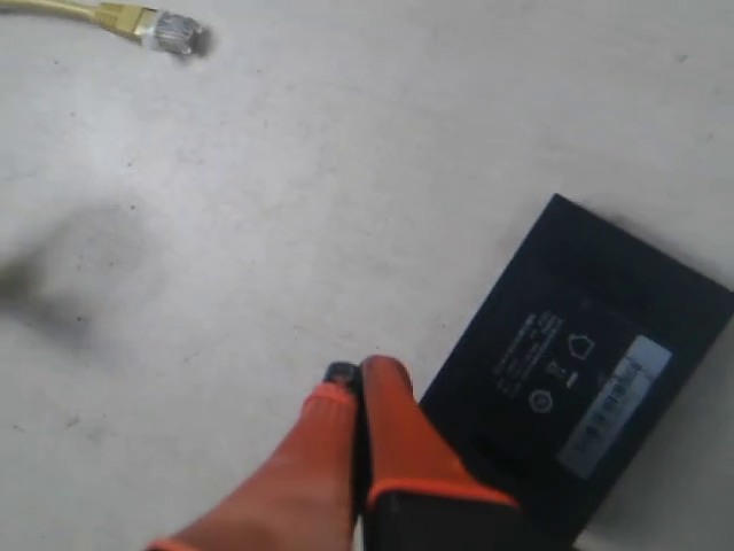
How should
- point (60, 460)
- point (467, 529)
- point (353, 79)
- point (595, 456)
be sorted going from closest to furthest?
point (467, 529) → point (595, 456) → point (353, 79) → point (60, 460)

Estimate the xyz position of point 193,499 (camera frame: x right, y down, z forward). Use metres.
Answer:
(-0.061, 0.087, 0.201)

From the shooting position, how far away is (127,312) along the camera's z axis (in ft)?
0.692

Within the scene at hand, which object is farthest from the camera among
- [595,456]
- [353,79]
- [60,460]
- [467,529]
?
[60,460]

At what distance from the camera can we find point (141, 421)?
0.680 feet

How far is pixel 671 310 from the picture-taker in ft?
0.460

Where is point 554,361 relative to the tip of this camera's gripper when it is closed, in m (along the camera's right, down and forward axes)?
(0.049, -0.004, 0.025)

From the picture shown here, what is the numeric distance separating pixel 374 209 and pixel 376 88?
0.133ft

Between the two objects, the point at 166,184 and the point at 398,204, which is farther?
the point at 166,184

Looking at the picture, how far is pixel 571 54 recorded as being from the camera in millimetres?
174

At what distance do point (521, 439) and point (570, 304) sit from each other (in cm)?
3.7

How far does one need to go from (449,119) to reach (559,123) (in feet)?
0.110

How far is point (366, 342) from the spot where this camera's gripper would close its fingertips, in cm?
6.5

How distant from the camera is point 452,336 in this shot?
0.584 ft

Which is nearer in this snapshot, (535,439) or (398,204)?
(535,439)

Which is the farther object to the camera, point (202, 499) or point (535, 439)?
point (202, 499)

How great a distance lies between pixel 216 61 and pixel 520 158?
0.373ft

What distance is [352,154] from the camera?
19.0cm

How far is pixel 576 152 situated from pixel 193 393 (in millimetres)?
152

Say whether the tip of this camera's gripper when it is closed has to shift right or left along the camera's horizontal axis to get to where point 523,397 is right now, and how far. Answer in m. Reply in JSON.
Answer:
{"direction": "right", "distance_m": 0.041}

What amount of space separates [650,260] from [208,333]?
0.143 m

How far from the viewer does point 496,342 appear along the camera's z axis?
0.491 ft

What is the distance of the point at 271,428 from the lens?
0.634ft

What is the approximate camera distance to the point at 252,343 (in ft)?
0.645

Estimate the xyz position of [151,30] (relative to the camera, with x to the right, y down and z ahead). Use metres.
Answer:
(-0.079, -0.082, 0.211)

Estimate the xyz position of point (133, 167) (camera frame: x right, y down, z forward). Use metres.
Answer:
(-0.087, -0.032, 0.213)

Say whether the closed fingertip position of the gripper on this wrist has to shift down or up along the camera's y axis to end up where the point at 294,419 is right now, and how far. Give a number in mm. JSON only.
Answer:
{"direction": "down", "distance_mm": 25}
